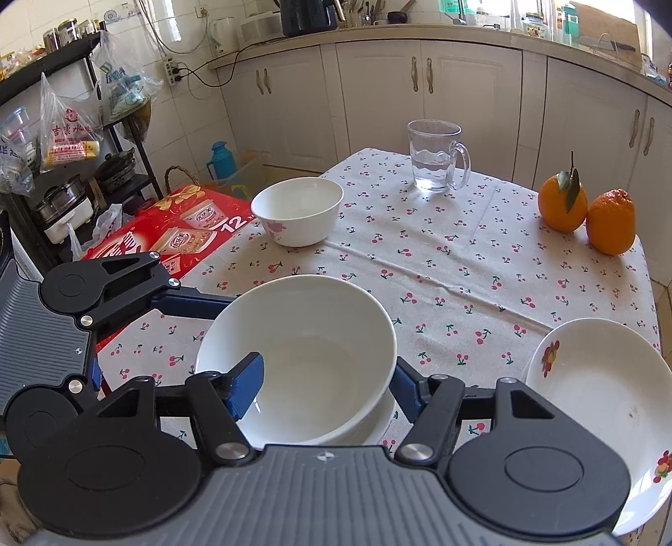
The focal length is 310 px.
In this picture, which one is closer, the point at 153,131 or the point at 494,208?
the point at 494,208

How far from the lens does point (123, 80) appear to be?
0.772m

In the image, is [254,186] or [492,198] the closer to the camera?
[492,198]

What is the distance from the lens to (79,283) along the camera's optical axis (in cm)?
13.9

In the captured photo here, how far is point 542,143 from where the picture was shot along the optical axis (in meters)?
0.802

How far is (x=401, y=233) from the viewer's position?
1.225 ft

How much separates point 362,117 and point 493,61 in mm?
624

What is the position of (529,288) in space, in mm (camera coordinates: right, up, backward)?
(217, -1, -282)

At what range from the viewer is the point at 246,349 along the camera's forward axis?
16.0 centimetres

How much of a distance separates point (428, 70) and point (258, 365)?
118.4cm

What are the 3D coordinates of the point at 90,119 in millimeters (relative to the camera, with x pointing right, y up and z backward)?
(-866, 619, -778)

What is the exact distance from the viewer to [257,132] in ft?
5.325

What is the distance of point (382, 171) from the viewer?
0.497 m

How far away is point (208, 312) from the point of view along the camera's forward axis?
7.01 inches

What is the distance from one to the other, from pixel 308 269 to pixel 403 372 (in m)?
0.237

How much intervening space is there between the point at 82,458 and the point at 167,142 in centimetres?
180.6

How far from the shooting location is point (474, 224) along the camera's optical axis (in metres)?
0.368

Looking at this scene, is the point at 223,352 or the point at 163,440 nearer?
the point at 163,440

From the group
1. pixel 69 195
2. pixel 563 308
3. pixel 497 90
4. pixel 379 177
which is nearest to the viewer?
pixel 563 308

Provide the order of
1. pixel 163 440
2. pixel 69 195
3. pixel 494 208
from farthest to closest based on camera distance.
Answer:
pixel 69 195 > pixel 494 208 > pixel 163 440

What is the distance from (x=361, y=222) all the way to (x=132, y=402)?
36.1cm

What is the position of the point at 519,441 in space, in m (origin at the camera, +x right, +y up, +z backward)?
(0.044, -0.034, -0.054)

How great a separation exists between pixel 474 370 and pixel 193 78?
1861 mm
